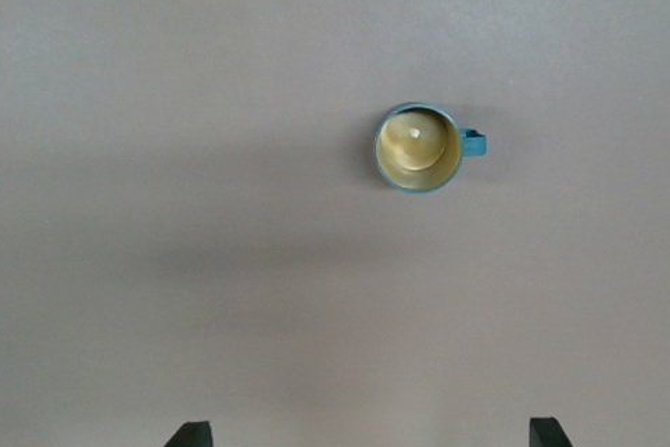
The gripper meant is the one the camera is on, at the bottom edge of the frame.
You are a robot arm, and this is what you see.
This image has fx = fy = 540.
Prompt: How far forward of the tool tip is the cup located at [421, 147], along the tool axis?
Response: ~0.428 m

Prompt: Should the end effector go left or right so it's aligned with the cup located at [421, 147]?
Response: right

